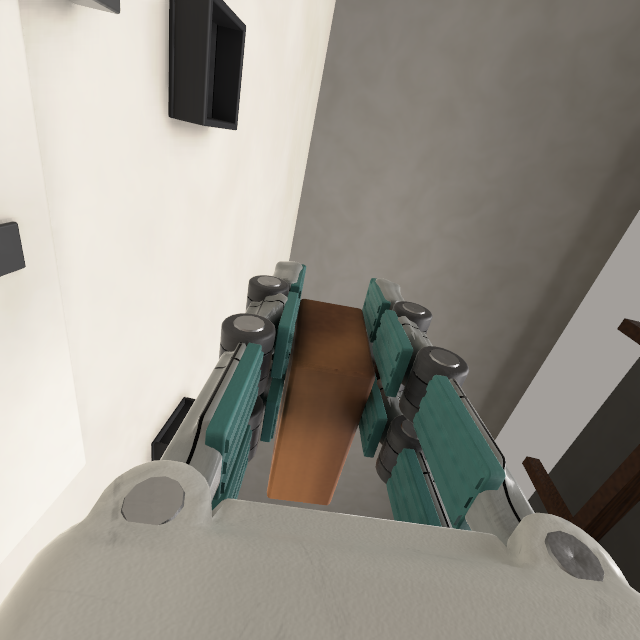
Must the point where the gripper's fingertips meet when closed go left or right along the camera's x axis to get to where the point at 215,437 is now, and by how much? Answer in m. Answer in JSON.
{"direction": "left", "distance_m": 0.023}

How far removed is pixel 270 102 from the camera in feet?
2.119

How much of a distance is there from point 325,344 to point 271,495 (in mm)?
78

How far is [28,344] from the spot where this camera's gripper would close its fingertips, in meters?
0.191

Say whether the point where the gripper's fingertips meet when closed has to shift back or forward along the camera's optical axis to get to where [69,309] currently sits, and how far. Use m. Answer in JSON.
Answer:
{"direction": "forward", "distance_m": 0.104}

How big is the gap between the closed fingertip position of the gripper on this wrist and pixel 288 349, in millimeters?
46

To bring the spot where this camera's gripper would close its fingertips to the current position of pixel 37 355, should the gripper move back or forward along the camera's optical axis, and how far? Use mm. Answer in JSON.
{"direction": "forward", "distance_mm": 69}

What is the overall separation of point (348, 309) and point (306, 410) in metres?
0.052

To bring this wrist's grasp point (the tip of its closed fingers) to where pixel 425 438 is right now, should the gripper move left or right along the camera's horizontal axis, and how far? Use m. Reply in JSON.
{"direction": "right", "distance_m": 0.024}

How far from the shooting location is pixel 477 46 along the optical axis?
3154 mm

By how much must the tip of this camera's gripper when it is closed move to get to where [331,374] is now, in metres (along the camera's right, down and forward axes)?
(0.000, 0.011, -0.030)

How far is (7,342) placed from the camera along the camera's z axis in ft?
0.637

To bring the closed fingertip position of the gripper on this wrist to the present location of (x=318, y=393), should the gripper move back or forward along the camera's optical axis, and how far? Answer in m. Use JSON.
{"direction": "back", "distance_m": 0.025}

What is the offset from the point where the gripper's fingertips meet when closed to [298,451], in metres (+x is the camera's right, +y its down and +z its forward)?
(-0.013, 0.046, -0.009)

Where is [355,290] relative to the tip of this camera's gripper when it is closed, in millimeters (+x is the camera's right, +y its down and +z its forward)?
(444, -379, 4185)

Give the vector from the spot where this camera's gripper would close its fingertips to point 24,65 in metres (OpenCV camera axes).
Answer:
(-0.148, -0.131, 0.018)

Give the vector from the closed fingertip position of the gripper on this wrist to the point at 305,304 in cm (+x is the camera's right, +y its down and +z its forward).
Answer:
(-1.0, -1.4, 0.5)

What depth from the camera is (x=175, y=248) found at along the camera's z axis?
40.0 centimetres

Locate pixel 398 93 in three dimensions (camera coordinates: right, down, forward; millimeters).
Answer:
(770, -2221, 3372)
